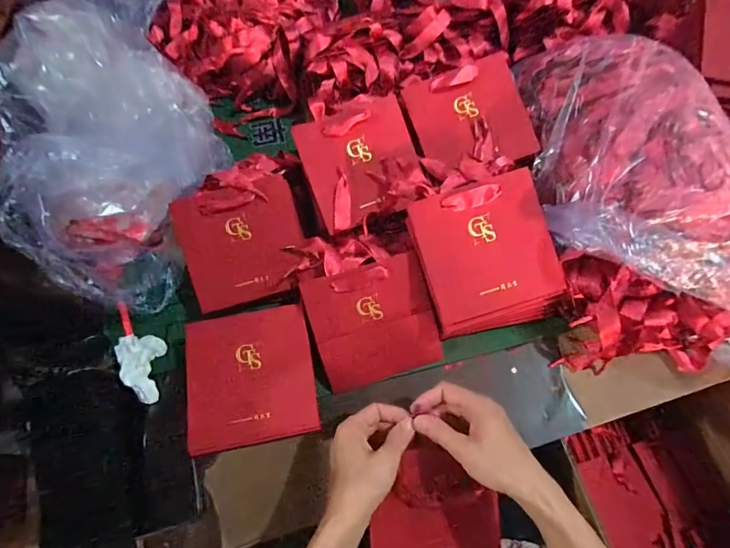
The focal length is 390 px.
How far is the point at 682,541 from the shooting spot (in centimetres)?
63.5

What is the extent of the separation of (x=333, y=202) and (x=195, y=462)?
0.338m

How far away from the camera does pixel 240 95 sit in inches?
25.69

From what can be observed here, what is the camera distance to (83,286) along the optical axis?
1.410ft

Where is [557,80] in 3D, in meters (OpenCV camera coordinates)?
(0.248, -0.248, 0.508)

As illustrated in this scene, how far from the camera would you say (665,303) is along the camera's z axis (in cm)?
41.1

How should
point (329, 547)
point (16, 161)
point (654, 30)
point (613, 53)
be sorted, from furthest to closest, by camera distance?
point (654, 30), point (613, 53), point (16, 161), point (329, 547)

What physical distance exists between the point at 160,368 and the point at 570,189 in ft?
1.761

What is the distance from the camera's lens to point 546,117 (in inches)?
20.14

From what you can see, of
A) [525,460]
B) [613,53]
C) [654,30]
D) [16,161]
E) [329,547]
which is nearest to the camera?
[329,547]

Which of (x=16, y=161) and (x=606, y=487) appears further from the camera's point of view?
(x=606, y=487)

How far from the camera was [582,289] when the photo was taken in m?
0.434

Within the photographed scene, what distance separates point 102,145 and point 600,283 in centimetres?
58.7

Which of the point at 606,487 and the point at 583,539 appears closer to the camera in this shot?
the point at 583,539

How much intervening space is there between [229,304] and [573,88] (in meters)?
0.499

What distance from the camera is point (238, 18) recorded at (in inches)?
23.62

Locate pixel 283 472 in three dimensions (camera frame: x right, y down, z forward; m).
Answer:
(-0.092, 0.223, 0.444)

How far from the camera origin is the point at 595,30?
57.7cm

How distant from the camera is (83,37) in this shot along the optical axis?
1.378 feet

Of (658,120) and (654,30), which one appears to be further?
(654,30)

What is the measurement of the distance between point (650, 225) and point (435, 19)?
40.6 centimetres

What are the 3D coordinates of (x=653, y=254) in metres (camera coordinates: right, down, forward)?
(0.267, -0.018, 0.365)

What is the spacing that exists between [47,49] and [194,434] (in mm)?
461
